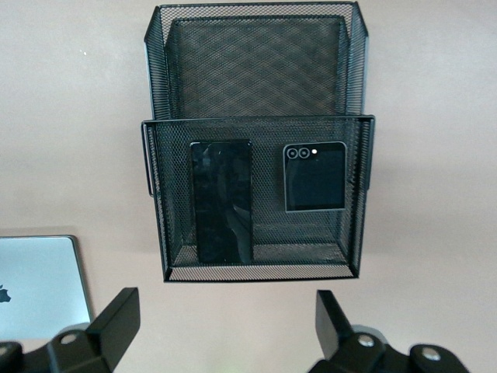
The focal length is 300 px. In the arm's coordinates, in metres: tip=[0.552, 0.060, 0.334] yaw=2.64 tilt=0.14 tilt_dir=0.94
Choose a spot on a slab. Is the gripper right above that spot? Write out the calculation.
Slab: pixel (221, 200)
Spot straight below the gripper: (242, 196)
Error right in the image ≈ -0.025 m
Error up in the image ≈ -0.006 m
Image right, in the arm's axes = (cos(yaw), sin(yaw)) = (cos(2.64), sin(2.64)) = (-0.877, 0.481)
Image up, in the arm's axes = (-sin(yaw), cos(yaw)) = (-0.481, -0.877)
Move = error right · image right + error up · image up = -0.025 · (-0.877, 0.481) + (-0.006) · (-0.481, -0.877) = (0.025, -0.007) m
Goal = tip + move = (0.552, 0.060) + (0.025, -0.007) = (0.577, 0.053) m
Distance to move = √(0.025² + (-0.007)²) = 0.026 m
Lined up (within 0.02 m)? 0.026 ≥ 0.02, so no
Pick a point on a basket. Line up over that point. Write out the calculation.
Basket: pixel (257, 121)
Spot straight below the gripper: (242, 196)
Error right in the image ≈ 0.018 m
Error up in the image ≈ 0.085 m
Image right, in the arm's axes = (cos(yaw), sin(yaw)) = (cos(2.64), sin(2.64)) = (-0.877, 0.481)
Image up, in the arm's axes = (-sin(yaw), cos(yaw)) = (-0.481, -0.877)
Move = error right · image right + error up · image up = 0.018 · (-0.877, 0.481) + 0.085 · (-0.481, -0.877) = (-0.057, -0.066) m
Goal = tip + move = (0.552, 0.060) + (-0.057, -0.066) = (0.495, -0.006) m
Distance to move = √((-0.057)² + (-0.066)²) = 0.087 m
Lined up to begin with (within 0.02 m)? 0.087 ≥ 0.02, so no
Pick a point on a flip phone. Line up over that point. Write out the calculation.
Flip phone: pixel (315, 176)
Spot straight below the gripper: (242, 196)
Error right in the image ≈ 0.085 m
Error up in the image ≈ 0.022 m
Image right, in the arm's axes = (cos(yaw), sin(yaw)) = (cos(2.64), sin(2.64)) = (-0.877, 0.481)
Image up, in the arm's axes = (-sin(yaw), cos(yaw)) = (-0.481, -0.877)
Move = error right · image right + error up · image up = 0.085 · (-0.877, 0.481) + 0.022 · (-0.481, -0.877) = (-0.085, 0.022) m
Goal = tip + move = (0.552, 0.060) + (-0.085, 0.022) = (0.467, 0.082) m
Distance to move = √((-0.085)² + 0.022²) = 0.088 m
Lined up to begin with (within 0.02 m)? 0.088 ≥ 0.02, so no
